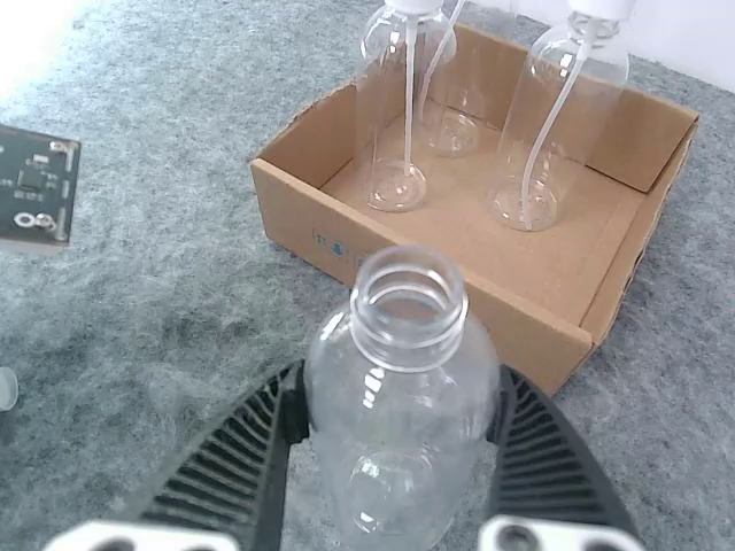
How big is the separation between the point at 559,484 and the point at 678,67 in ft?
1.340

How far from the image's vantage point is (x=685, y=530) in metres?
0.202

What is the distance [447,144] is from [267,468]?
261 mm

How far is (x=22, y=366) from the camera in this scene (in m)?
0.224

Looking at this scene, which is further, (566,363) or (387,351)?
(566,363)

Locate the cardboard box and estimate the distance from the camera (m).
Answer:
(540, 333), 0.189 m

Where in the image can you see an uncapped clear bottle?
[403,344]

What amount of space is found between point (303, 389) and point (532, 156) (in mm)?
179

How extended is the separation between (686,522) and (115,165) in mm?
329

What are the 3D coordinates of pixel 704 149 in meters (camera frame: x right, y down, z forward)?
(0.213, -0.083, 0.339)

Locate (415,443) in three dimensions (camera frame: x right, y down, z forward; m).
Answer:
(0.008, 0.036, 0.112)

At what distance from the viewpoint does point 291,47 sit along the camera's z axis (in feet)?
1.231

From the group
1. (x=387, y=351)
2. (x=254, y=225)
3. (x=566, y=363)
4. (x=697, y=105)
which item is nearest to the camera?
(x=387, y=351)

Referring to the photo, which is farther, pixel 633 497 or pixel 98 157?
pixel 98 157

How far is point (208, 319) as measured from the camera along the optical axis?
0.241 m

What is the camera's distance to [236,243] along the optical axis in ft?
0.880

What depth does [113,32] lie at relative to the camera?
0.376 meters

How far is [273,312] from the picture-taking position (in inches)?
9.66

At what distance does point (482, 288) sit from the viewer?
0.191 metres
